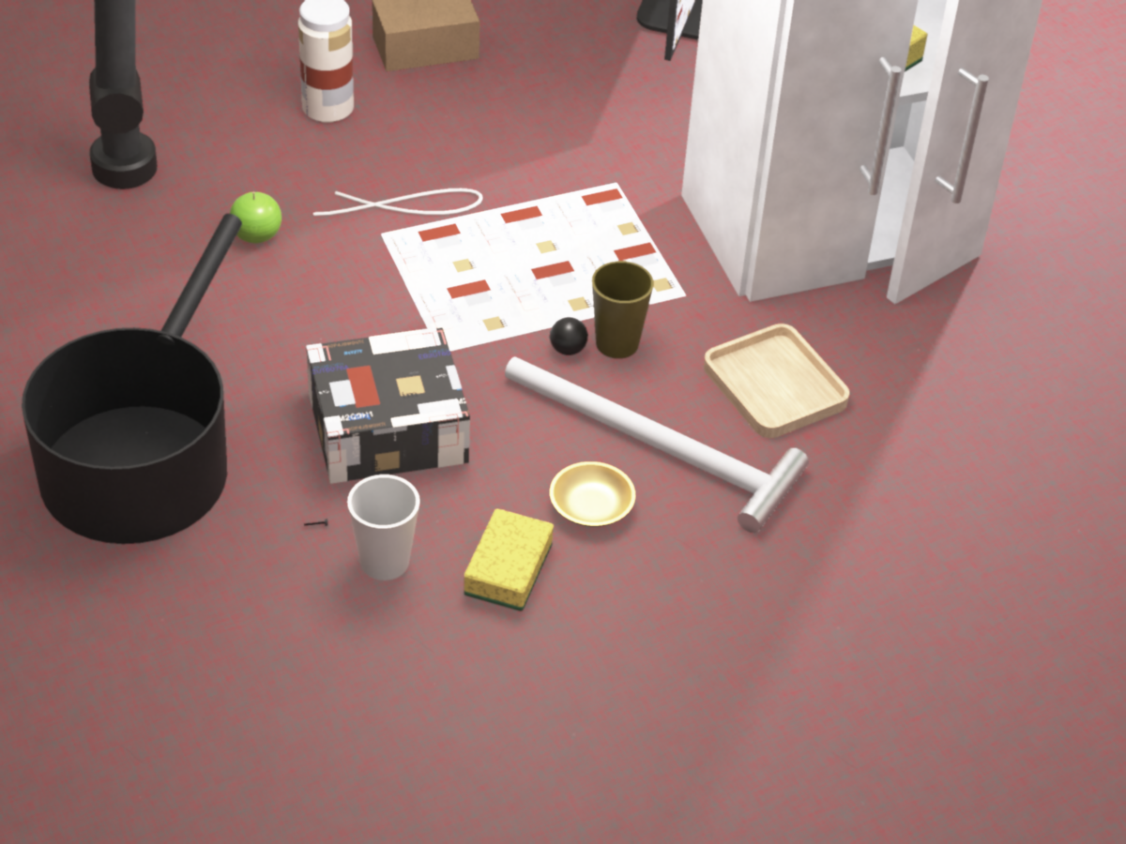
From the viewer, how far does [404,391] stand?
2333mm

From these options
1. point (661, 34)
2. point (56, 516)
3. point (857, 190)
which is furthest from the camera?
point (661, 34)

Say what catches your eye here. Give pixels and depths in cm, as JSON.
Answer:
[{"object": "pot", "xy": [132, 423], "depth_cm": 237.8}, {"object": "tray", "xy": [776, 381], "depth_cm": 246.9}]

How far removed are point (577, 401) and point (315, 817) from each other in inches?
22.75

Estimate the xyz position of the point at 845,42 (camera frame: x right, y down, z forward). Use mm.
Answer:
(293, -393, 2323)

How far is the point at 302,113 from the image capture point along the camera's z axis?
2761mm

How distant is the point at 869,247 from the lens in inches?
100.70

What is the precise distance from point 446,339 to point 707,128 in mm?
413

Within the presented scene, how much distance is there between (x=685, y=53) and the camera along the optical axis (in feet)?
9.459

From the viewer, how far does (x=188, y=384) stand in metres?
2.352

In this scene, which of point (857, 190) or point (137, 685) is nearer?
point (137, 685)

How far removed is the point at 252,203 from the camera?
8.388ft

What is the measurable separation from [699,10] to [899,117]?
14.15 inches

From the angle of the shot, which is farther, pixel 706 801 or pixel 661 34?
pixel 661 34

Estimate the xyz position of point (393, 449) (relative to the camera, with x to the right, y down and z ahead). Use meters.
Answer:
(-0.175, 0.029, 2.322)

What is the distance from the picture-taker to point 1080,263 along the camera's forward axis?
263.3 centimetres

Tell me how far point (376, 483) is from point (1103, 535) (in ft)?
2.490

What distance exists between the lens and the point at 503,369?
97.11 inches
